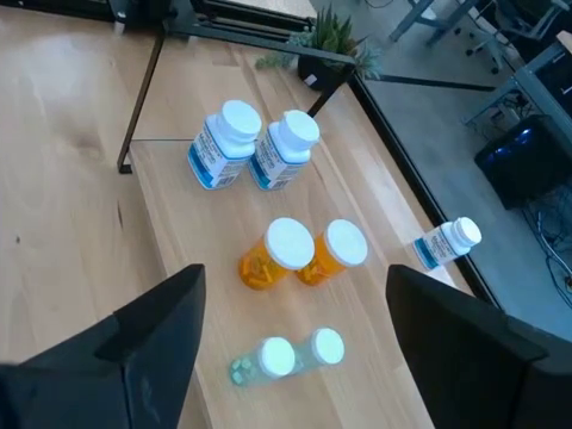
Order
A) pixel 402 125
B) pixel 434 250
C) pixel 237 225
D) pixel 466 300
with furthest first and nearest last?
pixel 402 125, pixel 434 250, pixel 237 225, pixel 466 300

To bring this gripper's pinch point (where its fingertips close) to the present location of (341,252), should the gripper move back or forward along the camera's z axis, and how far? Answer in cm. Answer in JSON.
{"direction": "forward", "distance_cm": 23.6}

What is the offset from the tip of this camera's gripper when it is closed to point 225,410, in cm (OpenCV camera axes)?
(-5.1, 13.2, 18.3)

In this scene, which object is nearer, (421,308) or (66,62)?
(421,308)

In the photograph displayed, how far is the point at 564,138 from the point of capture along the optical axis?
8.089ft

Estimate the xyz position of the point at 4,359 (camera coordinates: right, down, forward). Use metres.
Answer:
(-0.208, 0.107, 0.273)

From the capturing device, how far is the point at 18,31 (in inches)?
16.46

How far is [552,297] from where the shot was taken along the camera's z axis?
7.863 ft

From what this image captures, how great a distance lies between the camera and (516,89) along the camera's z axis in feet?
9.249

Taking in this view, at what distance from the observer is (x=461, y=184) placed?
100.35 inches

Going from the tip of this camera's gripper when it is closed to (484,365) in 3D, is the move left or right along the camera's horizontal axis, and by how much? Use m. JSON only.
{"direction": "right", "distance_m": 0.031}

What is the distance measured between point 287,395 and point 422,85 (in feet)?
10.291

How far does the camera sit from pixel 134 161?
360mm

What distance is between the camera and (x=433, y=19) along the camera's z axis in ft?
11.662

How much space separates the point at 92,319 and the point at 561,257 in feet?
10.215

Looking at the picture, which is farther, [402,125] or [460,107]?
[460,107]

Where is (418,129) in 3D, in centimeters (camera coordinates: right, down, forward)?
(89.0, -57.2, 262.7)

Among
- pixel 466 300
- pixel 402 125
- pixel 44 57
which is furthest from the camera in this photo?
pixel 402 125

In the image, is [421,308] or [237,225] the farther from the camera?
[237,225]

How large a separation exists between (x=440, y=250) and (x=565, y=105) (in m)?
2.575

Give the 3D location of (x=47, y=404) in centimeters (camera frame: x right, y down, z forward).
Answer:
(-2.5, 2.0, 3.8)

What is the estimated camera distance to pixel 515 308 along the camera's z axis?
214.6 cm

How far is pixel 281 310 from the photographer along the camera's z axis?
362 mm

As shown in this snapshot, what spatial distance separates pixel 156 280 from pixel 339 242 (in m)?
0.175

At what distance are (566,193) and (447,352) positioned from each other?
3.249 meters

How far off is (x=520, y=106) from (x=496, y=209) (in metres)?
0.881

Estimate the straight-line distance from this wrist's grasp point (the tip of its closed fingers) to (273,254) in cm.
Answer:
20.1
